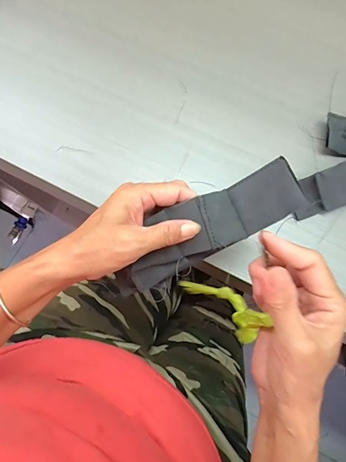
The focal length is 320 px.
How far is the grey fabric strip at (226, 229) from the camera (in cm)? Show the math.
Edges: (128, 268), (297, 180)
Physical span ≈ 16.4 cm
Apparent span = √((297 − 128)² + (268 − 180)²) = 191 px
Depth = focal length × physical span / apparent span = 320 × 16.4 / 191 = 27.5 cm
